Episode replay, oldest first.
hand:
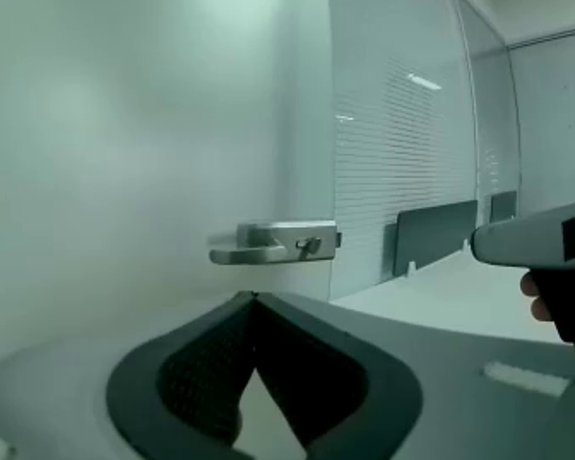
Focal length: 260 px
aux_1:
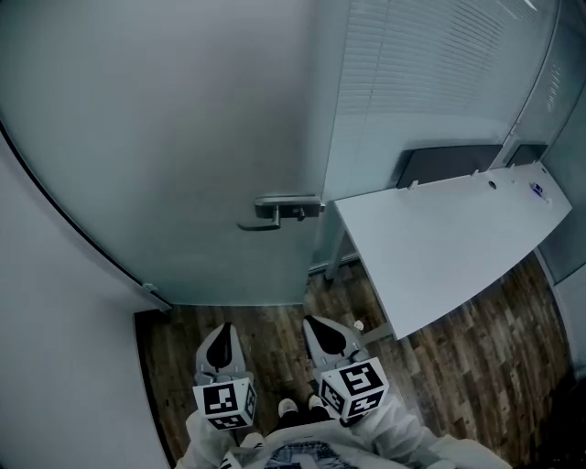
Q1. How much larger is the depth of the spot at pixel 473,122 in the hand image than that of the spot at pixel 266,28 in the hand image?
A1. The spot at pixel 473,122 in the hand image sits 71.9 cm further back.

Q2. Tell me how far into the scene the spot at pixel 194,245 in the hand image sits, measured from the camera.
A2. 54.1 cm or so.

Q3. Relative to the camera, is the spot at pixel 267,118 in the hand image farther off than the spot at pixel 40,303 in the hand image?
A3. yes

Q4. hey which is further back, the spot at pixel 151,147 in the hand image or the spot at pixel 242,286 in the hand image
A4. The spot at pixel 242,286 in the hand image, by depth.

